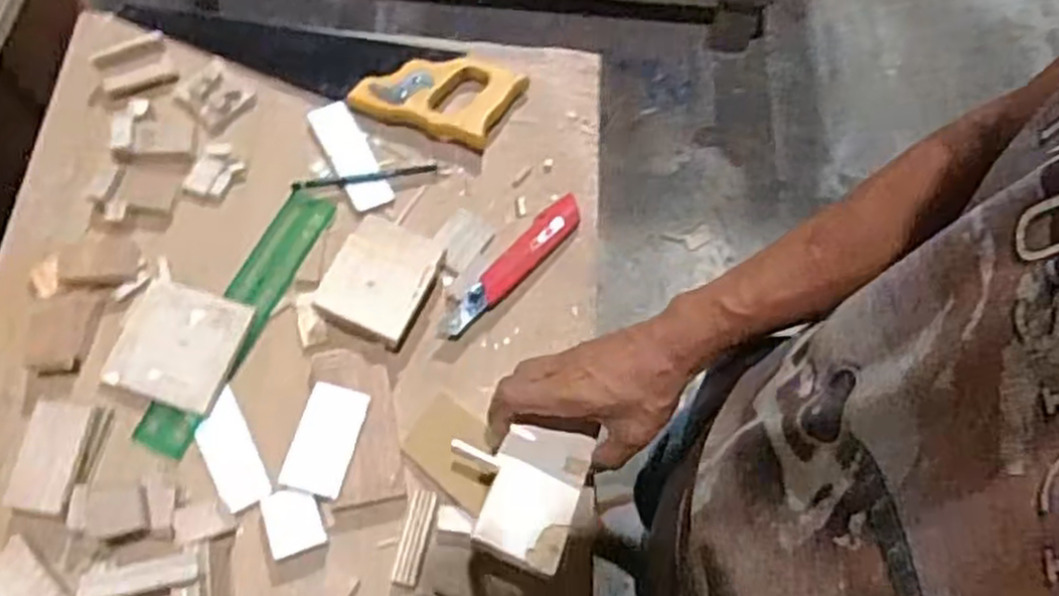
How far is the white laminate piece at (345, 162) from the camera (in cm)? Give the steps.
Edge pixels: (324, 106), (379, 207)
True size parallel to the image plane ~ 10.7 cm
Size in the image = sqrt((379 - 324)**2 + (207 - 106)**2) = 115 px
Focal length ~ 790 px
Distance = focal length * true size / size in the image = 790 * 10.7 / 115 = 73.5 cm
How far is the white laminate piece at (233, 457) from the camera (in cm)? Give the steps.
Edge pixels: (220, 393), (266, 497)
True size parallel to the image plane ~ 9.0 cm
Size in the image = sqrt((266 - 220)**2 + (497 - 393)**2) = 114 px
Distance = focal length * true size / size in the image = 790 * 9.0 / 114 = 62.4 cm
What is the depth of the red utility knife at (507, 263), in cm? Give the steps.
Edge pixels: (442, 336), (577, 201)
True size parallel to the image plane ~ 16.6 cm
Size in the image = sqrt((577 - 442)**2 + (336 - 201)**2) = 191 px
Distance = focal length * true size / size in the image = 790 * 16.6 / 191 = 68.7 cm
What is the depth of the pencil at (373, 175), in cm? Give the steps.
Edge pixels: (291, 187), (438, 169)
True size parallel to the image plane ~ 13.5 cm
Size in the image = sqrt((438 - 291)**2 + (187 - 169)**2) = 148 px
Distance = focal length * true size / size in the image = 790 * 13.5 / 148 = 72.1 cm
